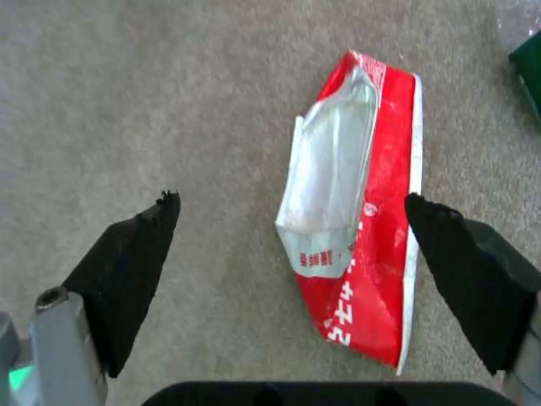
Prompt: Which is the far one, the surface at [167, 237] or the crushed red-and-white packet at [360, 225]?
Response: The crushed red-and-white packet at [360, 225].

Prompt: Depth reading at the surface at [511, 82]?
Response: 223 mm.

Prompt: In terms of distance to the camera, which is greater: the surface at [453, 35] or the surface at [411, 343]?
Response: The surface at [453, 35].

